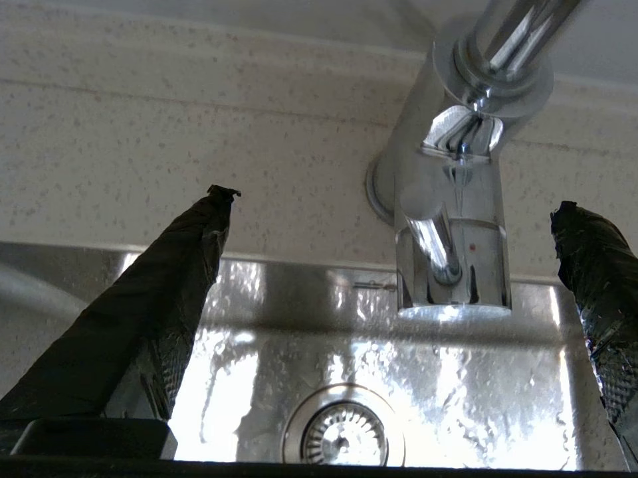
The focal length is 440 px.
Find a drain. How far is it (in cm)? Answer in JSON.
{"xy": [343, 432], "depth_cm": 40.4}
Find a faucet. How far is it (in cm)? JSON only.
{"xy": [482, 87], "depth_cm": 16.0}
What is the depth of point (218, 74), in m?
0.24
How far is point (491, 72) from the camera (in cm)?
15.8
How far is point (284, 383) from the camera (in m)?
0.41
